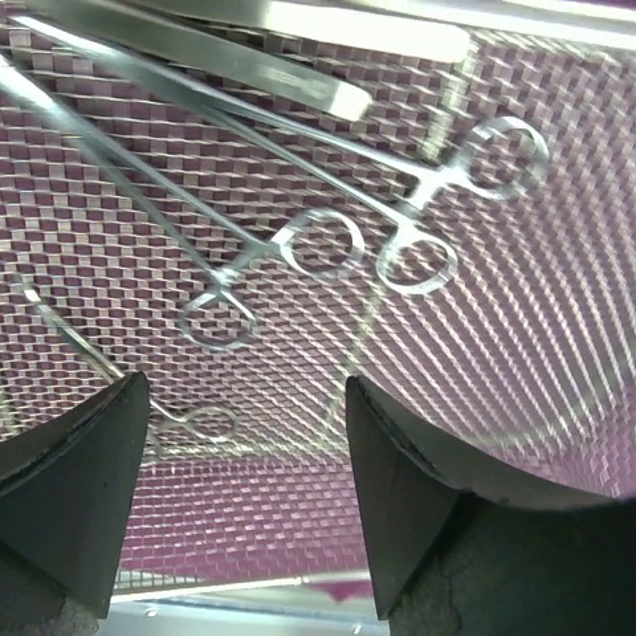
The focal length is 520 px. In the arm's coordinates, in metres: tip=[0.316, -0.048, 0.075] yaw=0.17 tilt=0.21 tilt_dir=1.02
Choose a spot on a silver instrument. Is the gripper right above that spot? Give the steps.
Silver instrument: pixel (141, 29)
Spot straight below the gripper: (232, 266)
Gap right in the picture ~ -0.021 m
Gap up in the picture ~ 0.080 m
Picture right, in the arm's axes = (cos(yaw), sin(yaw)) = (cos(0.17), sin(0.17)) = (0.986, 0.169)
Picture up, in the arm's axes = (-sin(yaw), cos(yaw)) = (-0.169, 0.986)
Move = gap right * picture right + gap up * picture up = -0.021 * (0.986, 0.169) + 0.080 * (-0.169, 0.986) = (-0.034, 0.075) m
New position = tip + move = (0.316, -0.048) + (-0.034, 0.075) = (0.282, 0.027) m
Distance to move = sqrt((-0.034)**2 + 0.075**2) = 0.082 m
Lined up (within 0.02 m)? 0.082 >= 0.02, so no
